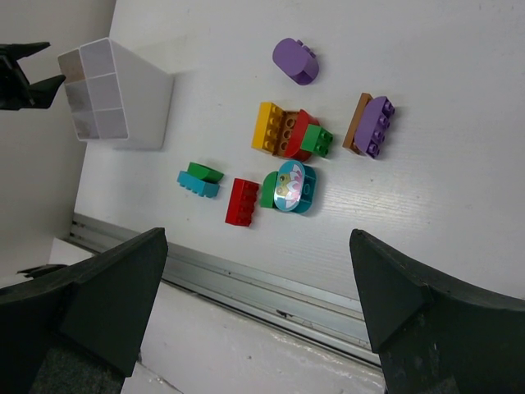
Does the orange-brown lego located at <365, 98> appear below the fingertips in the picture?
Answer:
no
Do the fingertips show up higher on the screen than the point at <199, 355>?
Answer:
yes
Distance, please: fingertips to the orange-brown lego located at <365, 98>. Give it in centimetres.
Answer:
25.8 centimetres
